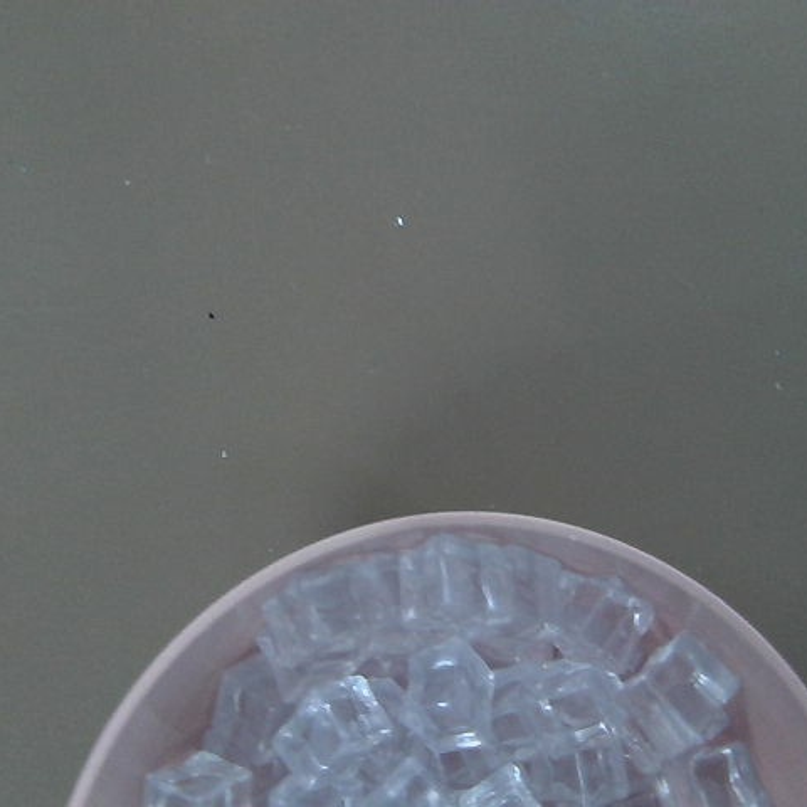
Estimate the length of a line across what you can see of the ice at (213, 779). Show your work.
True size ≈ 2.8 cm
Edges: (147, 779), (251, 779)
Apparent size = 251 − 147 = 104 px
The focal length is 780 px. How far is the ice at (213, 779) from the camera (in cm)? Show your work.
Depth = focal length × true size ÷ apparent size = 780 × 2.8 ÷ 104 = 21.0 cm
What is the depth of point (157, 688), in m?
0.198
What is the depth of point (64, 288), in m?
0.294
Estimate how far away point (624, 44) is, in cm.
31.1
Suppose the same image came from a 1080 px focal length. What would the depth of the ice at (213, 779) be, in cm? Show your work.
Depth = focal length × true size ÷ apparent size = 1080 × 2.8 ÷ 104 = 29.1 cm
